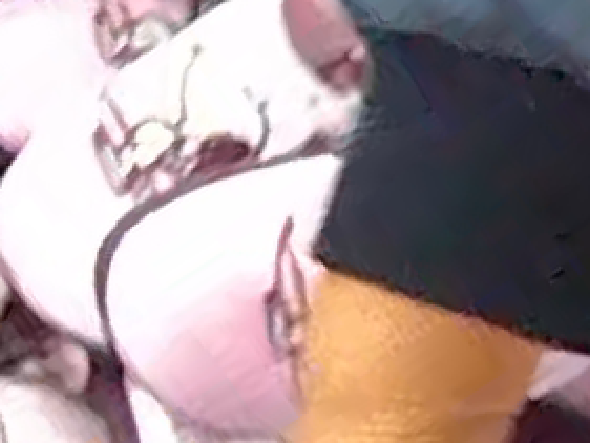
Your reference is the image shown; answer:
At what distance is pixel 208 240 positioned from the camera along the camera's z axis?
0.45 m

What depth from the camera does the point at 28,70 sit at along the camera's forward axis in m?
0.56

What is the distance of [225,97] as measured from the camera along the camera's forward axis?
0.48 meters

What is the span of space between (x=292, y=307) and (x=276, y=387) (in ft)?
0.10

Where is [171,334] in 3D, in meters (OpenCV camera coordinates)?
(-0.040, 0.036, 0.447)

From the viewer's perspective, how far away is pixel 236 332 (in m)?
0.45

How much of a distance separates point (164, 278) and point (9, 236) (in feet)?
0.34

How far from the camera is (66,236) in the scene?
1.716ft

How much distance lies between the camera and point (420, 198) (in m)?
0.32

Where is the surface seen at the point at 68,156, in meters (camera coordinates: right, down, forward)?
(-0.086, -0.024, 0.532)

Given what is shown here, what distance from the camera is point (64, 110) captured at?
1.781 feet

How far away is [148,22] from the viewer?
56.8 cm

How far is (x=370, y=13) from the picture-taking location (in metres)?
0.31

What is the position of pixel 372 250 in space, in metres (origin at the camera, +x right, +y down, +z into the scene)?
(0.018, 0.007, 0.322)
